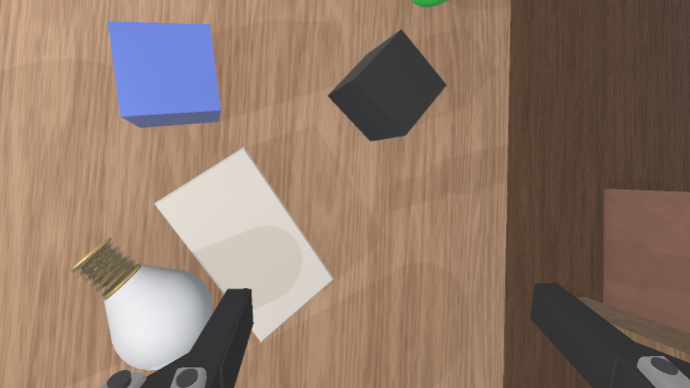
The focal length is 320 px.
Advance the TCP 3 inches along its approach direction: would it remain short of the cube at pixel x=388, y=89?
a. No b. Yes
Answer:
a. No
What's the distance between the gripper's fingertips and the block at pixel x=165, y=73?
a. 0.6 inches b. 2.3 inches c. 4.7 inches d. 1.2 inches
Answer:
c. 4.7 inches
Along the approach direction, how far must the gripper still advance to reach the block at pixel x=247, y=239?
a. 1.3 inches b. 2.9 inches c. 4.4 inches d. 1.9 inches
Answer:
a. 1.3 inches
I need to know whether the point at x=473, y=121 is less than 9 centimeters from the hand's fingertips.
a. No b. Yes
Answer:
a. No
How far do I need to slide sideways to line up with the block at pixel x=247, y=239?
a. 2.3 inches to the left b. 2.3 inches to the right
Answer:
a. 2.3 inches to the left
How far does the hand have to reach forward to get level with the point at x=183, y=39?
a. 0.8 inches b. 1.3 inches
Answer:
b. 1.3 inches
